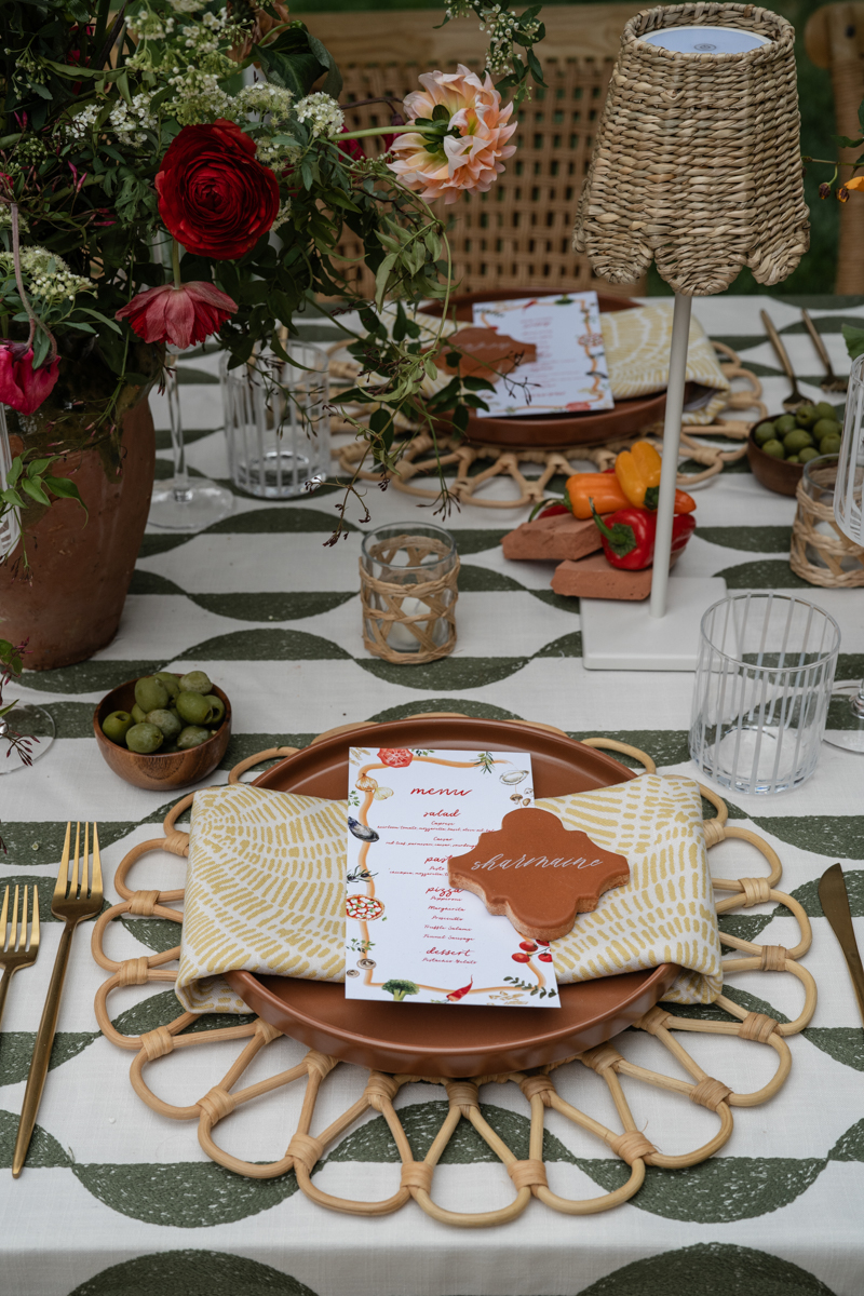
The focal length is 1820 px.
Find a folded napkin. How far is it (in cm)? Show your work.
Location: (304, 890)
Edge pixels: (187, 894), (707, 887)
Size in pixels = √((707 - 187)² + (894 - 887)²) = 520 px
Actual size ≈ 28.0 cm
Distance from the camera = focal length · actual size / size in pixels = 1820 · 28.0 / 520 = 98.0 cm
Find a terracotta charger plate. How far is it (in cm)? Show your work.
Location: (427, 1020)
Edge pixels: (442, 717), (454, 1075)
Size in pixels = √((454 - 442)² + (1075 - 717)²) = 358 px
Actual size ≈ 18.3 cm
Distance from the camera = focal length · actual size / size in pixels = 1820 · 18.3 / 358 = 93.0 cm
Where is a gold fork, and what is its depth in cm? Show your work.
Location: (71, 912)
Edge pixels: (14, 1175), (86, 823)
Size in pixels = √((86 - 14)² + (1175 - 823)²) = 359 px
Actual size ≈ 20.1 cm
Distance from the camera = focal length · actual size / size in pixels = 1820 · 20.1 / 359 = 101.9 cm
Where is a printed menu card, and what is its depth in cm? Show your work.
Location: (417, 889)
Edge pixels: (413, 750), (454, 1003)
Size in pixels = √((454 - 413)² + (1003 - 750)²) = 256 px
Actual size ≈ 13.9 cm
Distance from the camera = focal length · actual size / size in pixels = 1820 · 13.9 / 256 = 98.8 cm
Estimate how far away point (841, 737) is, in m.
1.155
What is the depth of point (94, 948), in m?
0.988
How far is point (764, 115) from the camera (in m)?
1.054
